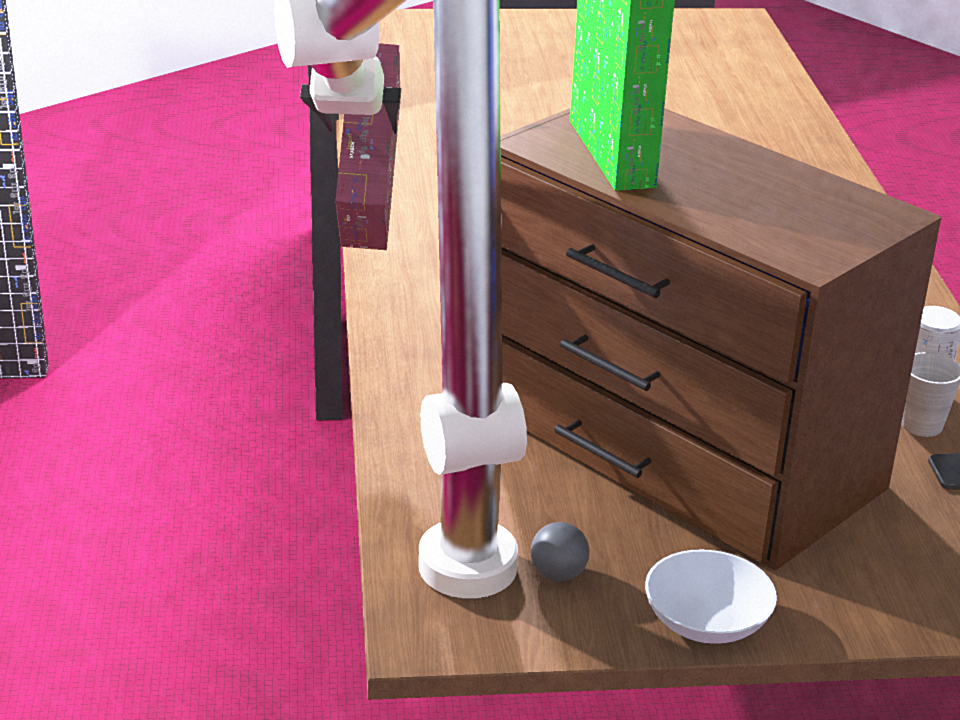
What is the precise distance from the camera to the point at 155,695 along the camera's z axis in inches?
105.93

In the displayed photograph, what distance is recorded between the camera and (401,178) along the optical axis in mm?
2834

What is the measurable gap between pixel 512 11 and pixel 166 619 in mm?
1438

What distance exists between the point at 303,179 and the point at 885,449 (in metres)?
2.429

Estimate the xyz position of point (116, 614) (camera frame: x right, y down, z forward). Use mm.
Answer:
(-600, 420, 2850)

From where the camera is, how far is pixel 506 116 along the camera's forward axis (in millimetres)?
3061

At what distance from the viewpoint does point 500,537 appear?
1969mm

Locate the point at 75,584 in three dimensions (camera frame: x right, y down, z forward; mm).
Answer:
(-682, 378, 2912)

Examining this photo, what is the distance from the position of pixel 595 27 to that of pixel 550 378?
0.432 m

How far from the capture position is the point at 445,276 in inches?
69.92

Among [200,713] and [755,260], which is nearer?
[755,260]

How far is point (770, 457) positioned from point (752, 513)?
0.085 m

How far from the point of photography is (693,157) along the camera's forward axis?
2.054 m

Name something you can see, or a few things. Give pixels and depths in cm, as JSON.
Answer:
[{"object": "box", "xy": [368, 168], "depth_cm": 207.8}, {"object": "ball", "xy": [560, 551], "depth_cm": 192.0}]

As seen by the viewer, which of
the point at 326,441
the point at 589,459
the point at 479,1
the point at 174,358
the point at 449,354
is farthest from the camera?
the point at 174,358

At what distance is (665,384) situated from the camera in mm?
1989

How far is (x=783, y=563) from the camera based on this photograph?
1997 millimetres

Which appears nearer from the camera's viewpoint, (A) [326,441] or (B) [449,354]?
(B) [449,354]
